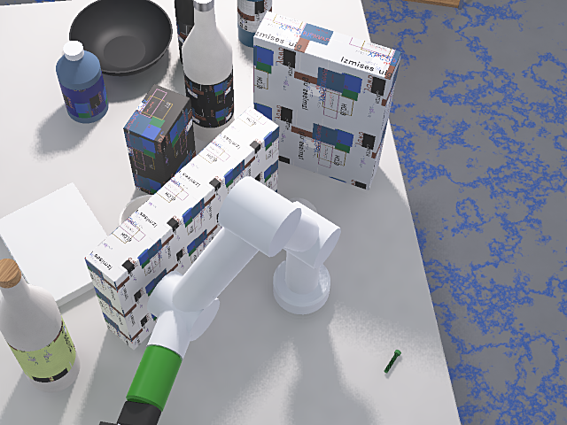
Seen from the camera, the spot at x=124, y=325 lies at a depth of 1.29 m.
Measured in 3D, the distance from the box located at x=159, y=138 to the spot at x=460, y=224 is 1.21 m.
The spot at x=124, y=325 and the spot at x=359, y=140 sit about 0.44 m from each other.
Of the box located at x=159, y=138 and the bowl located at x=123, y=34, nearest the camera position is the box.
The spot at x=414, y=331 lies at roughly 1.38 m from the camera.
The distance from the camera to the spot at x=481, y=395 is 2.14 m.
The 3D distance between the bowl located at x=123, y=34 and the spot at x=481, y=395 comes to 1.15 m.
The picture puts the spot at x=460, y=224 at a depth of 2.38 m.
